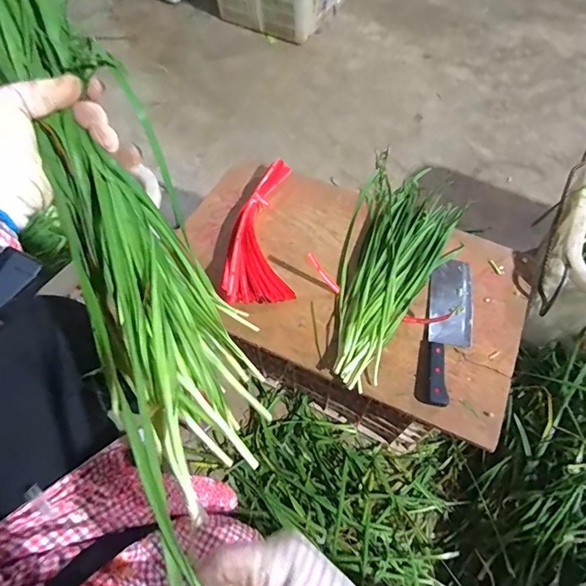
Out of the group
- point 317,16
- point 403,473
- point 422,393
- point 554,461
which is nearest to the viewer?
point 422,393

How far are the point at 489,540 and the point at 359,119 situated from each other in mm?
1244

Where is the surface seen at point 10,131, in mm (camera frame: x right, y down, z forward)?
(-223, -128, 342)

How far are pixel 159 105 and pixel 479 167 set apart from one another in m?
1.083

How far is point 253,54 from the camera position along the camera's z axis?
65.37 inches

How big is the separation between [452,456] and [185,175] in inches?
41.05

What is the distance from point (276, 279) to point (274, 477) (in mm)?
388

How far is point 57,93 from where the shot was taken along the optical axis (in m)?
0.340

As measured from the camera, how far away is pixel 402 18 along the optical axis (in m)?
1.731

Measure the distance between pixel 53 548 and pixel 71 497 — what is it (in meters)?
0.050

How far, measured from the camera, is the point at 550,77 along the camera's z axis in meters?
1.520

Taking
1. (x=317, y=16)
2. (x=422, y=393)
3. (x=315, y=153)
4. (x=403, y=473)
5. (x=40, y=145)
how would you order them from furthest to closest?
(x=317, y=16), (x=315, y=153), (x=403, y=473), (x=422, y=393), (x=40, y=145)

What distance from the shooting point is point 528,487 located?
714 mm

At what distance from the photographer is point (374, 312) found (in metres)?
0.648

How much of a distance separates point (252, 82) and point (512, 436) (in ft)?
4.653

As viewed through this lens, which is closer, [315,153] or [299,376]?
[299,376]

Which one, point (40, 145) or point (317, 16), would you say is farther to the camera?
point (317, 16)

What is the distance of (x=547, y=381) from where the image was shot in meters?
0.768

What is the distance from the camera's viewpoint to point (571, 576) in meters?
0.626

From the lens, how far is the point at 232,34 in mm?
1714

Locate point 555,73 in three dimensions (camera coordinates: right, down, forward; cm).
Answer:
(100.6, -84.0, 153.4)

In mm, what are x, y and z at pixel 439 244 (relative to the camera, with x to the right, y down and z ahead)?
(269, -88, 744)
